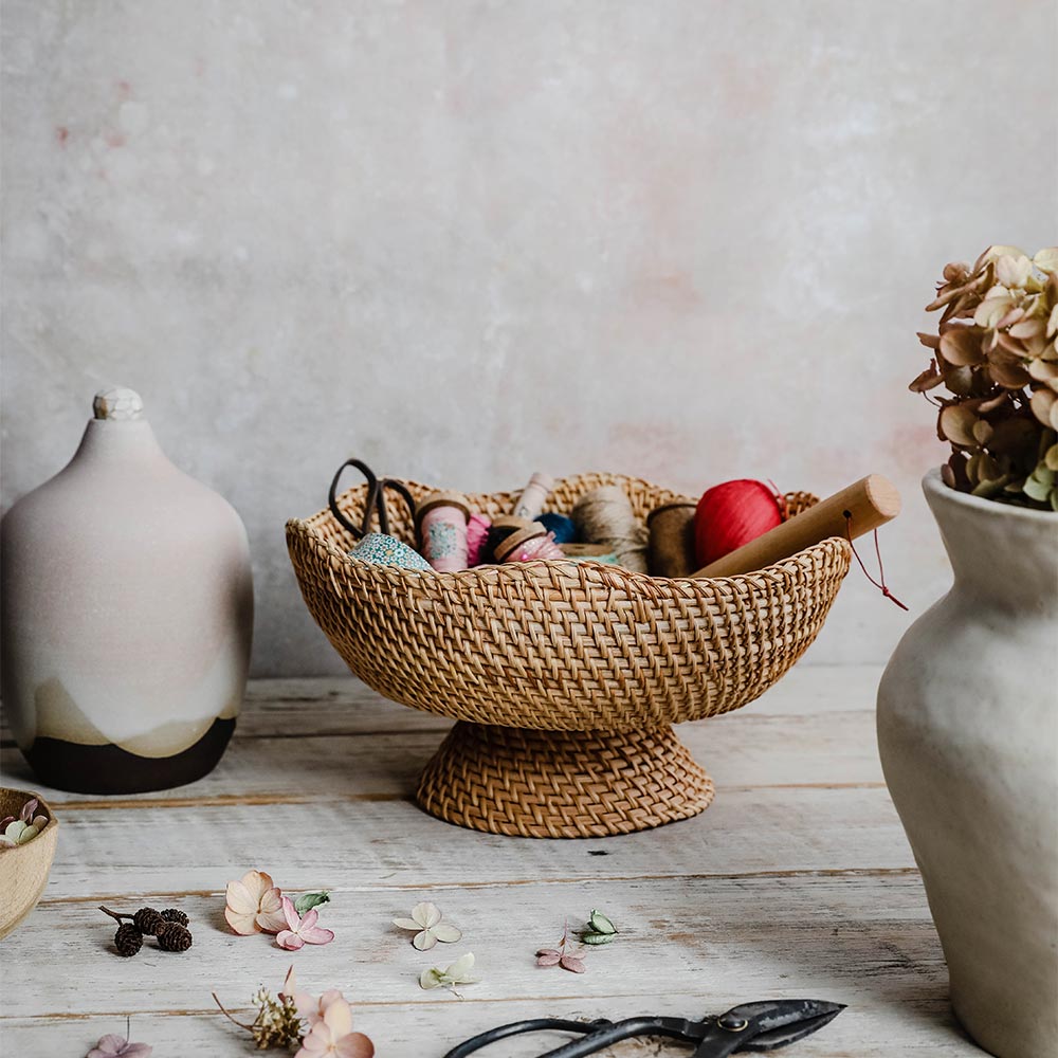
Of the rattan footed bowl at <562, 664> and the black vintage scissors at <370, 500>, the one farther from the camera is the black vintage scissors.
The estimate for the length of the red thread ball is 0.053 metres.
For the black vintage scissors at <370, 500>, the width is 0.050 metres.
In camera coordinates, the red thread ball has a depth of 1.036 metres.
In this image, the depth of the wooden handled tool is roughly 0.943 metres.
